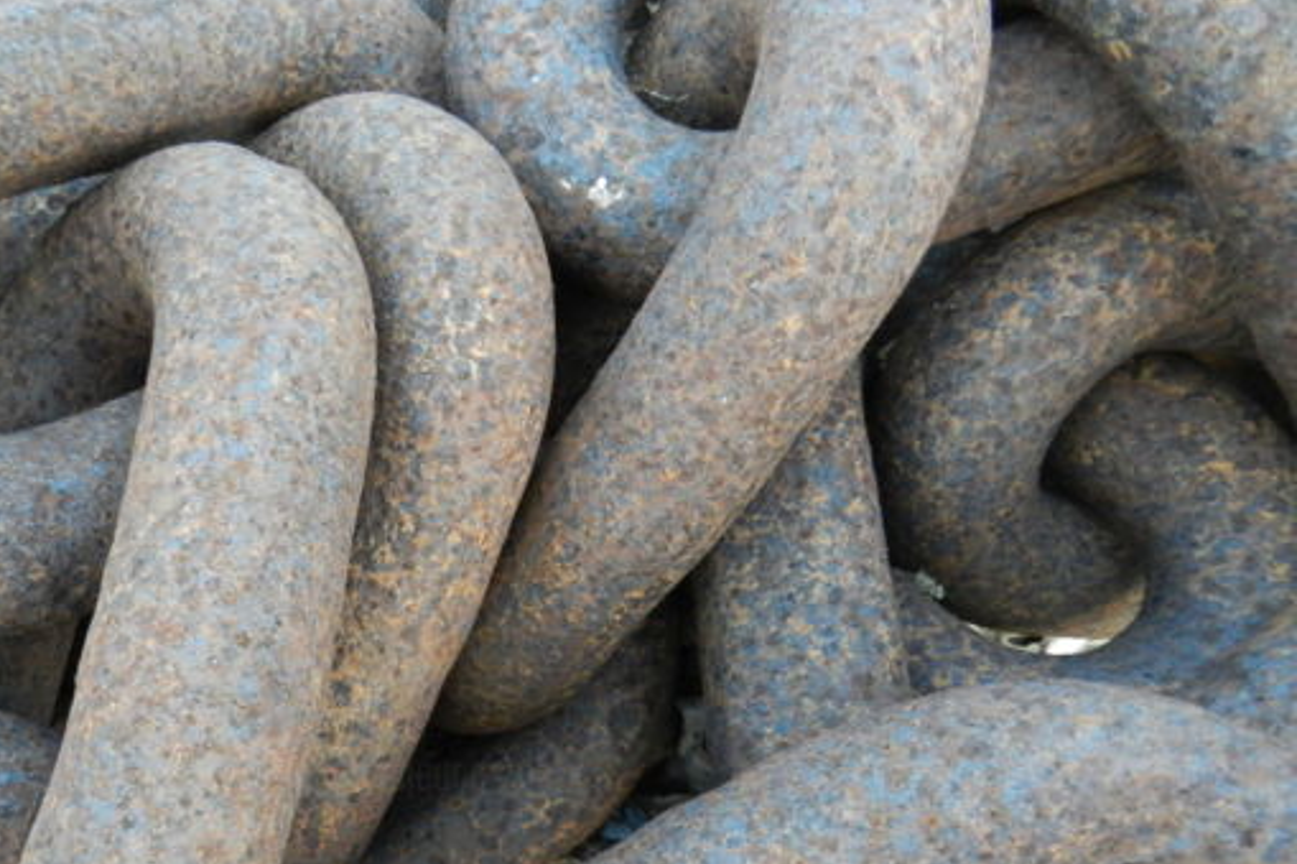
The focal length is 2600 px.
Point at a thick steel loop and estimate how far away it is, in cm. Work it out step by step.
Location: (1025, 391)
Edge pixels: (949, 600), (1137, 182)
Span in pixels = √((1137 - 949)² + (600 - 182)²) = 458 px
Actual span ≈ 17.6 cm
Depth = focal length · actual span / span in pixels = 2600 · 17.6 / 458 = 99.9 cm
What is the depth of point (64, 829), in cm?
80.8
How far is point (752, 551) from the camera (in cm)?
95.9
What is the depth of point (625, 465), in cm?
91.2
